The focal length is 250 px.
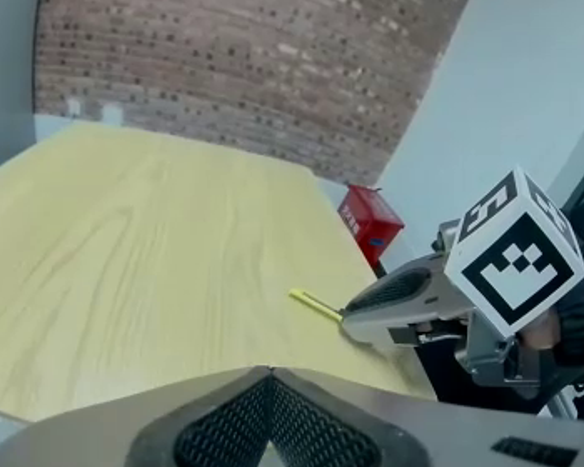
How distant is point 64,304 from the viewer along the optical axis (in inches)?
6.00

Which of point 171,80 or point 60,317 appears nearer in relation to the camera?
point 60,317

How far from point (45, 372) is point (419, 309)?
0.888 ft

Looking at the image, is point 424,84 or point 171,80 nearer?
point 171,80

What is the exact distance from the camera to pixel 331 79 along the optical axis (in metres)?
1.453

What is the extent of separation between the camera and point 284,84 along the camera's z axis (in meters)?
1.434

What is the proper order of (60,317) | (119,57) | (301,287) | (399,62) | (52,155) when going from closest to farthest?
(60,317)
(301,287)
(52,155)
(119,57)
(399,62)

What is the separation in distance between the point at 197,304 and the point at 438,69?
2.043m

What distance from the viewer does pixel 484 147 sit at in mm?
1109

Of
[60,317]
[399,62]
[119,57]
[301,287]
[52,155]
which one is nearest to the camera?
[60,317]

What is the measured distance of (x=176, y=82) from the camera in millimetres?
1307

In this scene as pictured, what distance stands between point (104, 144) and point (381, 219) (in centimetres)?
108.7

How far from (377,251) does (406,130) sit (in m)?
1.033

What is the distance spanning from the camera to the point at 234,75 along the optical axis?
1355 millimetres

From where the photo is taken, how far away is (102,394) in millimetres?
119

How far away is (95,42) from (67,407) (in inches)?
73.33

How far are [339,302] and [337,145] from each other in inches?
64.63

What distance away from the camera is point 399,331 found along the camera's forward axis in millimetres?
187

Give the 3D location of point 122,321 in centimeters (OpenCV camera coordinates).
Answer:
(-13.3, 6.9, 16.6)

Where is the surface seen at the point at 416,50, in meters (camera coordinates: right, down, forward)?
(0.828, -1.190, 1.382)

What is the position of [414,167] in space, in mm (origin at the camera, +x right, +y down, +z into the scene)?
(818, -440, 1593)

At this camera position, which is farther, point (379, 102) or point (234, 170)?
point (379, 102)

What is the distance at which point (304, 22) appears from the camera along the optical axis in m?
1.226
